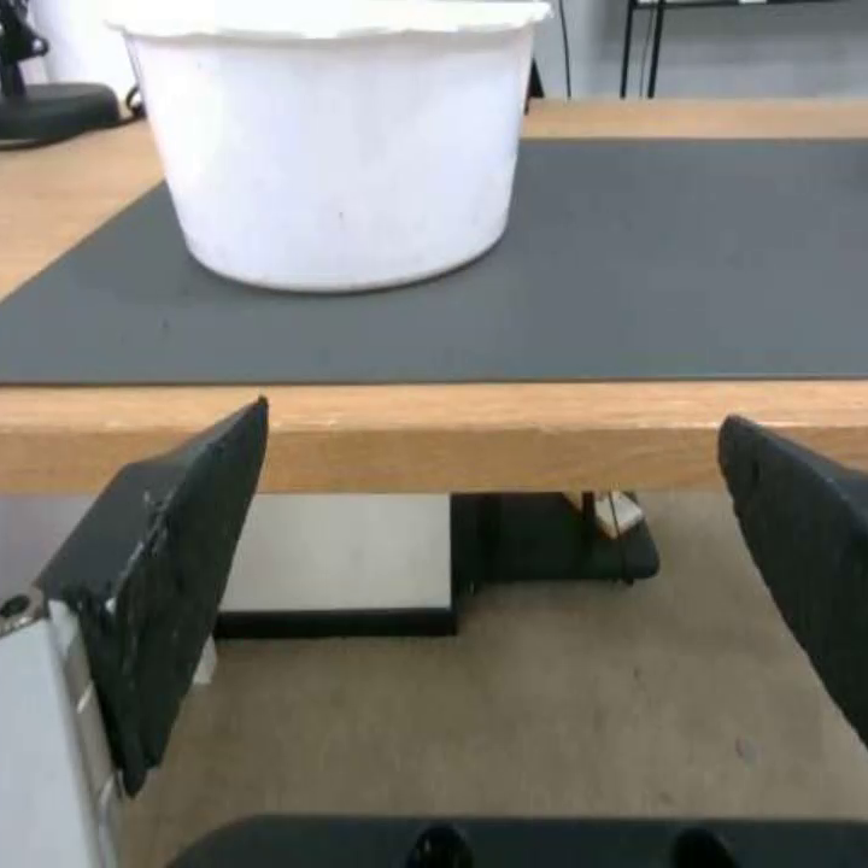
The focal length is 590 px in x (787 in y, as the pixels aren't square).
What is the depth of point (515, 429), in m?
0.225
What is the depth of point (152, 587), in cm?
8.6
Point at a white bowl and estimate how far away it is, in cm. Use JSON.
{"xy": [332, 138], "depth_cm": 25.9}
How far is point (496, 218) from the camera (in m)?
0.332
